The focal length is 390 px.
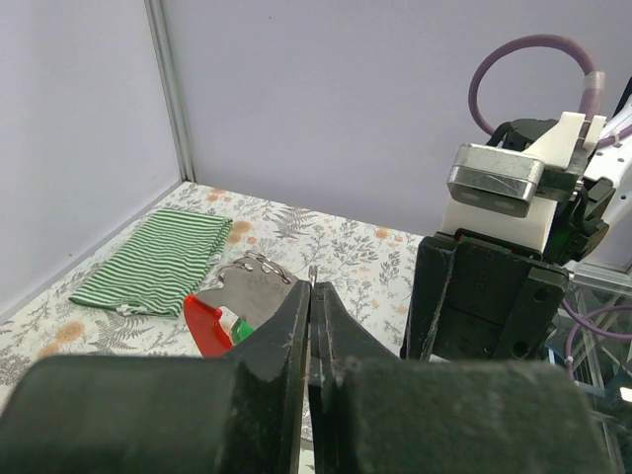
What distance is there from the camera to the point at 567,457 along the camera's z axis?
0.03 metres

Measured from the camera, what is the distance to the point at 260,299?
0.17 m

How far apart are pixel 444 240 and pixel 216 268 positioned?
569 mm

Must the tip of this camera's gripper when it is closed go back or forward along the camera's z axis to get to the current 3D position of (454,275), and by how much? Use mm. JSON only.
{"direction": "forward", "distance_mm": 82}

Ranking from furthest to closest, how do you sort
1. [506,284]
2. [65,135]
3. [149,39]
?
[149,39] > [65,135] > [506,284]

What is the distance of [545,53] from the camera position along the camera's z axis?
60.5cm

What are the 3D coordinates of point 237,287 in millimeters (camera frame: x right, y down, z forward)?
(-36, 20, 171)

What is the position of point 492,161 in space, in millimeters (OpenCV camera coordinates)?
(85, -40, 187)

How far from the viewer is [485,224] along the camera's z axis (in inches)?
8.64

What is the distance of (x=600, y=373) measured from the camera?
57.0 cm

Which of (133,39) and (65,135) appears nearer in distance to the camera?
(65,135)

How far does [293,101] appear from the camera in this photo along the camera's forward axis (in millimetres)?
803

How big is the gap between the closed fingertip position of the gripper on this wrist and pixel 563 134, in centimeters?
14.3

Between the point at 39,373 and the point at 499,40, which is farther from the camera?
the point at 499,40

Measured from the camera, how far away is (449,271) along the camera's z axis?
0.22 meters

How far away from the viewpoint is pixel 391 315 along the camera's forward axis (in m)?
0.65

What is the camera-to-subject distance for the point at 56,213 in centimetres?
69.3

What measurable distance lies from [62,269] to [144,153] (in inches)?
12.00

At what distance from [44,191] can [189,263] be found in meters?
0.27

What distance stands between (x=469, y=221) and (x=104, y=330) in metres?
0.60

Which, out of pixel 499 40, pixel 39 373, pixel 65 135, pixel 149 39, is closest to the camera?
pixel 39 373

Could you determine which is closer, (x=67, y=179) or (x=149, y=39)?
(x=67, y=179)

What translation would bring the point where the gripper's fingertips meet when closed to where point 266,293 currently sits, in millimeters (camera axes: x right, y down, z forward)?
(-18, 3, 14)

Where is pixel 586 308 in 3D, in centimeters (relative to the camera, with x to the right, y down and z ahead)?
(48.6, 12.0, 68.9)

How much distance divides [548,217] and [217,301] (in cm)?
17.5

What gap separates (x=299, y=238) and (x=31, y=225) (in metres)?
0.48

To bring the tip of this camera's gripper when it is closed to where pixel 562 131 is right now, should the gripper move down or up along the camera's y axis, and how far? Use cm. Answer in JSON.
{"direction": "up", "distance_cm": 7.1}
